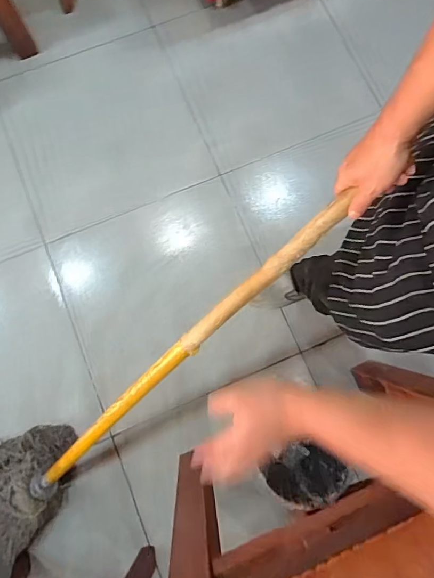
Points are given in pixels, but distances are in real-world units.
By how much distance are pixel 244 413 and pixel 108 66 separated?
1.302 meters

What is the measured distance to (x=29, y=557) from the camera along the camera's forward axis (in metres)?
1.178

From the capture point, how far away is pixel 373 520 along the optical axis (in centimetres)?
56.4

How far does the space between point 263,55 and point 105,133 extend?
2.107ft

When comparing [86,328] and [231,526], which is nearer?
[231,526]

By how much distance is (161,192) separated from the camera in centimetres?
128.8

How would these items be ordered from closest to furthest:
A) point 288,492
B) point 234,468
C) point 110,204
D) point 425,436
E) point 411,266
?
point 425,436 < point 234,468 < point 411,266 < point 288,492 < point 110,204

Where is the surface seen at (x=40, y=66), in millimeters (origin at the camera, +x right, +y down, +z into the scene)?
(-617, -778, 1282)

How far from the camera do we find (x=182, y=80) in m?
1.343

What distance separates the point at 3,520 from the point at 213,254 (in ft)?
3.023

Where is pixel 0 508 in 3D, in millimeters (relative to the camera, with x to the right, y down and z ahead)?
(-581, 564, 1159)

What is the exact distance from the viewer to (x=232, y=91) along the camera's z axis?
135.4 centimetres

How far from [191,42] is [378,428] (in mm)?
1395

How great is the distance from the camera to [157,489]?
4.248ft

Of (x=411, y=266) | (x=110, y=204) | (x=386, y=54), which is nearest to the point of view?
(x=411, y=266)

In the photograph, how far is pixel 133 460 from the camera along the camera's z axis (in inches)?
50.26

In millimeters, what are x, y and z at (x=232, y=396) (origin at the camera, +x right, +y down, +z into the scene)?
(14, 115, 496)

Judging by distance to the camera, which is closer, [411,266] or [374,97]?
[411,266]

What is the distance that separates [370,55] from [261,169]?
2.013ft

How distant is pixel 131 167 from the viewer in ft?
4.150

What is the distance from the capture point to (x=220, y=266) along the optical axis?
1332 mm

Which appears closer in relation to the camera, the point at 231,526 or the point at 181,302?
the point at 231,526

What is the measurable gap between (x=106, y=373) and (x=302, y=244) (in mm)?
850
